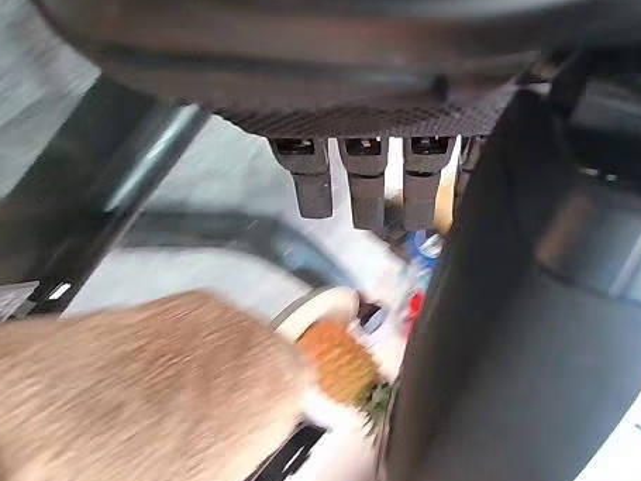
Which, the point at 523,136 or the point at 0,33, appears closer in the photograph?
the point at 523,136

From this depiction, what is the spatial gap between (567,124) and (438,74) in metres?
0.02

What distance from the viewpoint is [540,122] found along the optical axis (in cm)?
5.6

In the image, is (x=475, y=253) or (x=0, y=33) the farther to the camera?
(x=0, y=33)

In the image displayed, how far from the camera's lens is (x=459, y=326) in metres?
0.07

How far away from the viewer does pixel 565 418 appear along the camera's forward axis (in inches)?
2.55

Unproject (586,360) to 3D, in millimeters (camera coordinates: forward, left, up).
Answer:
(59, -40, -18)

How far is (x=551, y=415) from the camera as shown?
6.5 cm

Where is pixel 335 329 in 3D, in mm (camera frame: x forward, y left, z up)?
(561, -21, -118)

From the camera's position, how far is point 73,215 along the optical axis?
0.31 meters

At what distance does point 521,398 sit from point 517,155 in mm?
39

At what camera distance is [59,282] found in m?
0.32

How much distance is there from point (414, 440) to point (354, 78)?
68 millimetres

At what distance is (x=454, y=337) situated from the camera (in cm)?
7.1

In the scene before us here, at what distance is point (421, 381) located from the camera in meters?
0.08

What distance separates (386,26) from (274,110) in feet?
0.10

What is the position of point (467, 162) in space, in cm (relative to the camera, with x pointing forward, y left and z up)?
(13.2, -4.7, 2.5)

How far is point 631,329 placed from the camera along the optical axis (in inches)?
2.15

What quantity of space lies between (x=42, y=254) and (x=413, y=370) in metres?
0.30

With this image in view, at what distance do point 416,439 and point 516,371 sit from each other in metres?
0.03

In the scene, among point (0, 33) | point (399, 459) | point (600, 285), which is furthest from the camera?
point (0, 33)

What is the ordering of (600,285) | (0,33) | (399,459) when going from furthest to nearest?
(0,33), (399,459), (600,285)

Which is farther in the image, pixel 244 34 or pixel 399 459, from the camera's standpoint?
pixel 399 459
